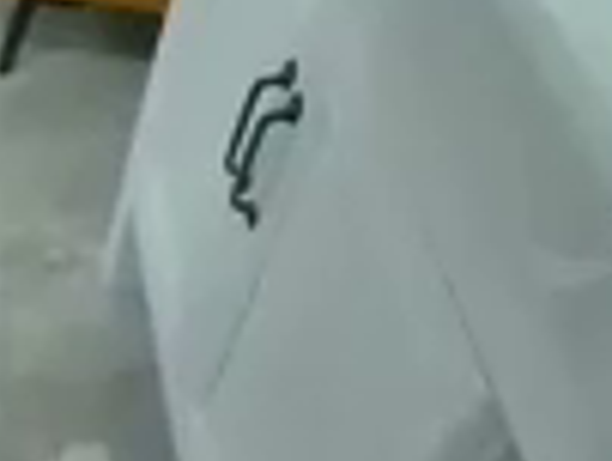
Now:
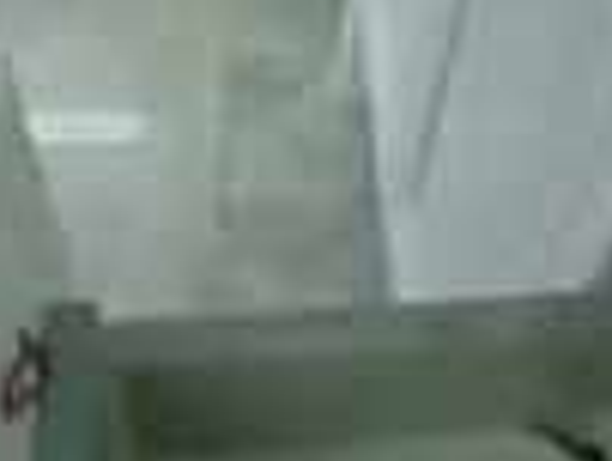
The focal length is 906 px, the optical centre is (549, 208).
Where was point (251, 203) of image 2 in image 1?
[28, 381]
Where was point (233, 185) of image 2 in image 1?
[11, 364]
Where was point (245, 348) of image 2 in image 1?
out of view
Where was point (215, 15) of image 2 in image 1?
out of view
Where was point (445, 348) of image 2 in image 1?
out of view
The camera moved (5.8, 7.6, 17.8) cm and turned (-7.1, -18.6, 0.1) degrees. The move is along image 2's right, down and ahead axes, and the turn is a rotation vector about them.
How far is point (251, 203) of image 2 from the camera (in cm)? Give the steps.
In image 1: (28, 381)
Lens distortion: too large to triangulate
Depth by eye: about 93.5 cm
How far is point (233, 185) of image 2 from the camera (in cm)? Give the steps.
In image 1: (11, 364)
Lens distortion: too large to triangulate
Depth by eye: about 94.3 cm
